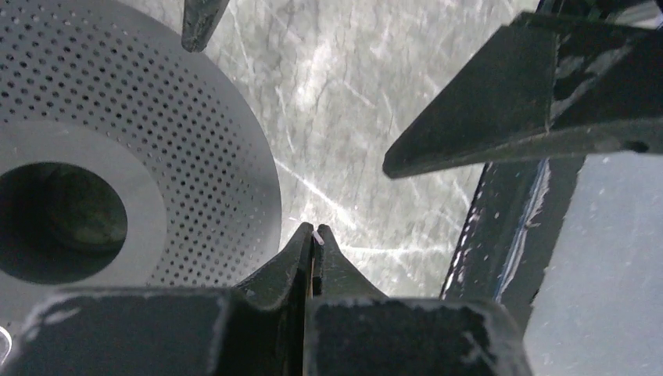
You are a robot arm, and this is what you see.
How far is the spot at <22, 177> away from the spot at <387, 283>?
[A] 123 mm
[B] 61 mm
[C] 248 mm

C

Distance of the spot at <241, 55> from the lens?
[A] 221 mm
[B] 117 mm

A

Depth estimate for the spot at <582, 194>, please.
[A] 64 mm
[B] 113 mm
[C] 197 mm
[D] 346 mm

D

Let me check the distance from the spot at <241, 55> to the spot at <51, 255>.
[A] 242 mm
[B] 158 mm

B

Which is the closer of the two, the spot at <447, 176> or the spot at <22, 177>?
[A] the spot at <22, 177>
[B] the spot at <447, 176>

A

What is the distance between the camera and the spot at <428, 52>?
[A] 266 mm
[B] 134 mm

A

